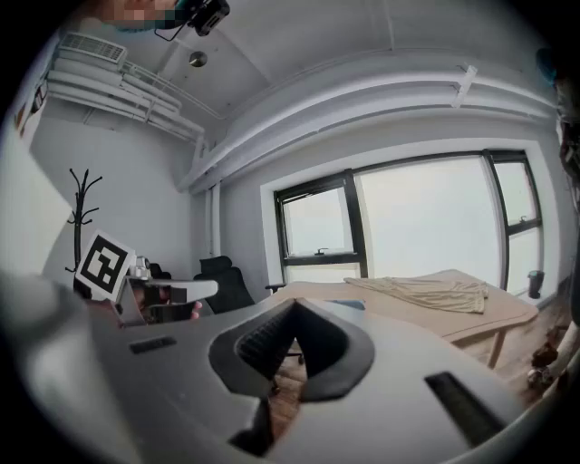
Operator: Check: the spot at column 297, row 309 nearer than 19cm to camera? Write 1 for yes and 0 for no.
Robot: 1
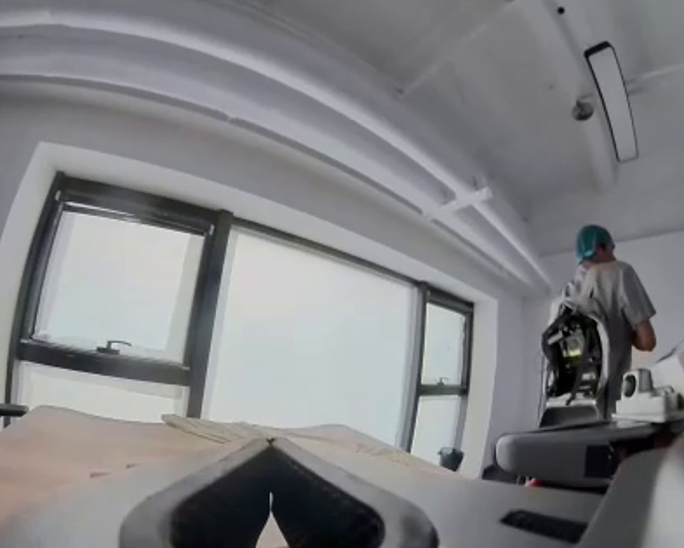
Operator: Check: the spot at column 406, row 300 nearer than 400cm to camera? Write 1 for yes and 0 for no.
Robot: 1
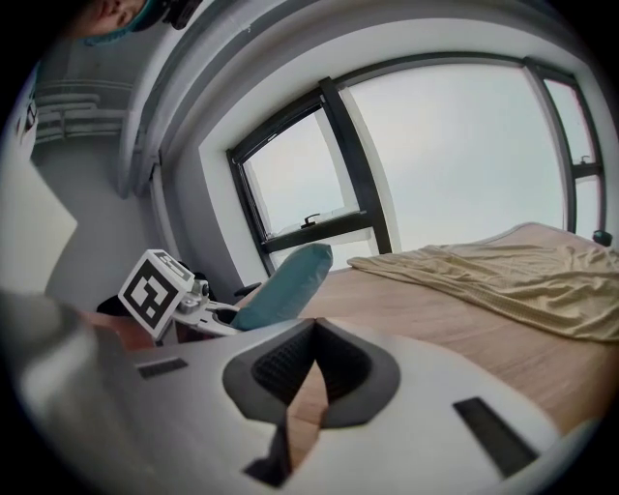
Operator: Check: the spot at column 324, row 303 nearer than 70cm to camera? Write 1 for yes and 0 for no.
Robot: 1
